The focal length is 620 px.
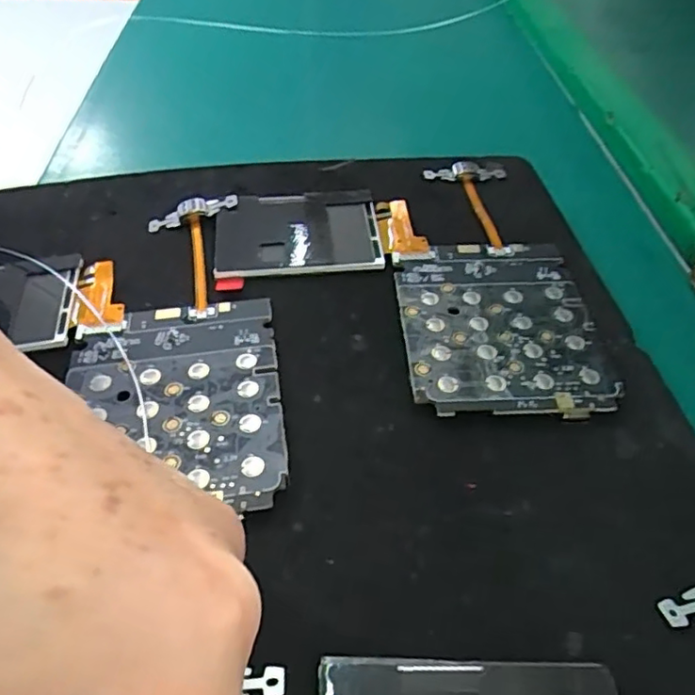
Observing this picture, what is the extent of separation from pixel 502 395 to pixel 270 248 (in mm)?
100

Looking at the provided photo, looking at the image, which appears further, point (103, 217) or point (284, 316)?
point (103, 217)

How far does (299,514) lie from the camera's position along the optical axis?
0.16 metres

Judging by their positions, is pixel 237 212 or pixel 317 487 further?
pixel 237 212

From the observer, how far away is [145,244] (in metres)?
0.24

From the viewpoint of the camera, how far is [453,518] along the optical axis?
159 millimetres

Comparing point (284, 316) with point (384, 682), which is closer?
point (384, 682)

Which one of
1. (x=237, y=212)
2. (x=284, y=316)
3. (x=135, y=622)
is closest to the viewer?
(x=135, y=622)

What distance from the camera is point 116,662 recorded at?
3.21 inches

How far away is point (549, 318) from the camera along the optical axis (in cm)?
20.1

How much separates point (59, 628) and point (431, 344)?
13.5cm

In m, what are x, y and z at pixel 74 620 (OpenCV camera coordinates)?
(-0.036, 0.035, 0.081)

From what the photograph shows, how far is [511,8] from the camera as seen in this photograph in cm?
41.2

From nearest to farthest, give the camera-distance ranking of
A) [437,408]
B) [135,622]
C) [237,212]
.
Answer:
[135,622] → [437,408] → [237,212]

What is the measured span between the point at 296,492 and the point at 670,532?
0.09 meters

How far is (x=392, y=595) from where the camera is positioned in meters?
0.15

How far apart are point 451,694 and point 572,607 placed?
3.6cm

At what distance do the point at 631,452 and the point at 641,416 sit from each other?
12 mm

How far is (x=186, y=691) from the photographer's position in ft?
0.28

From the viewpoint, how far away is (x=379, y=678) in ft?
0.42

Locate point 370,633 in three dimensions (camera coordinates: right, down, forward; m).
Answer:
(0.005, 0.064, 0.138)

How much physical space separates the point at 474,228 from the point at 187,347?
4.52 inches

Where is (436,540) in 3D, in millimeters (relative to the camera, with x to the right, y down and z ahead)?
(22, 48, 155)
